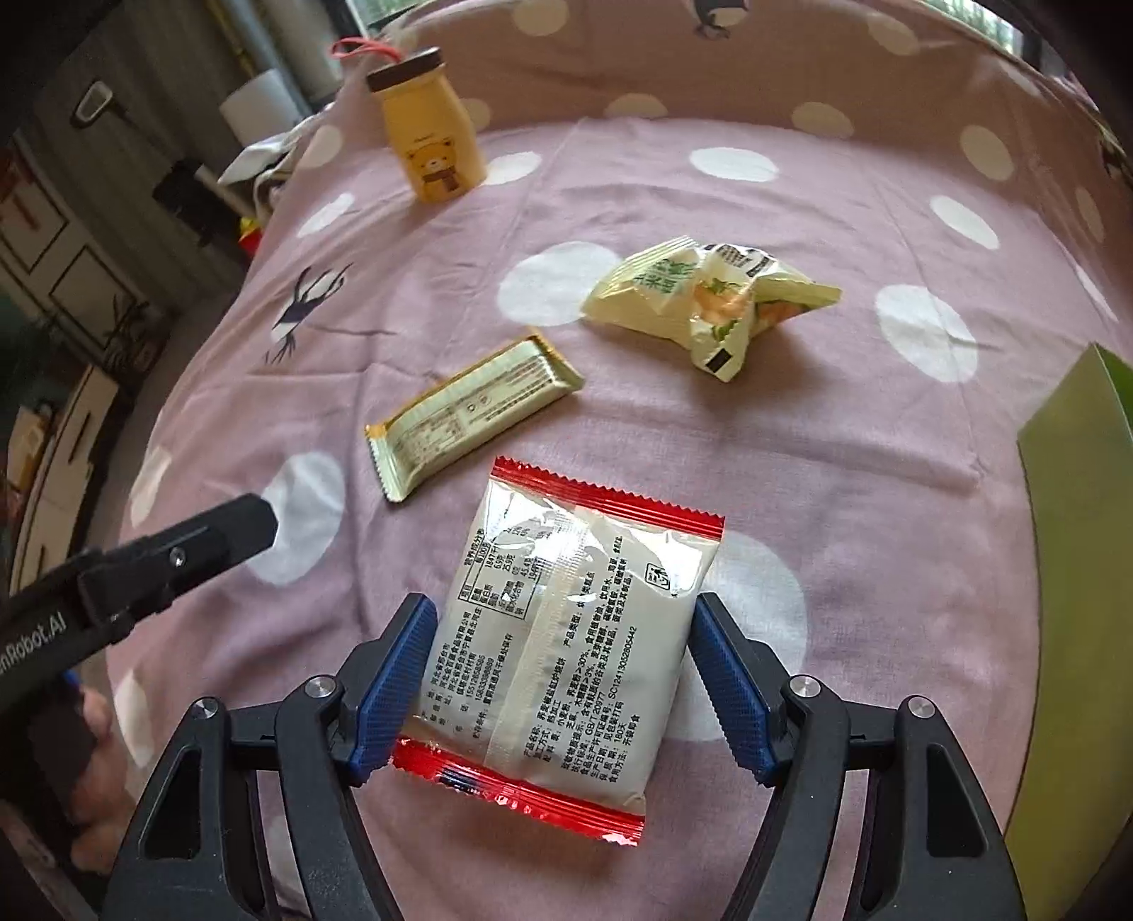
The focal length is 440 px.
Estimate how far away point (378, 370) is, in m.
0.211
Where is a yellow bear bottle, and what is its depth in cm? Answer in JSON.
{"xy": [428, 146], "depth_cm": 25.4}
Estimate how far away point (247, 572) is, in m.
0.176
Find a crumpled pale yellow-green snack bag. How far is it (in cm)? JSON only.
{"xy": [707, 298], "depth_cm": 16.0}
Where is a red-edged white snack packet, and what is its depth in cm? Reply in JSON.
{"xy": [566, 638], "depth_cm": 10.0}
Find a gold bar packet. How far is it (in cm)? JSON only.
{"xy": [471, 415], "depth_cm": 17.8}
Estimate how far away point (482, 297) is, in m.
0.223
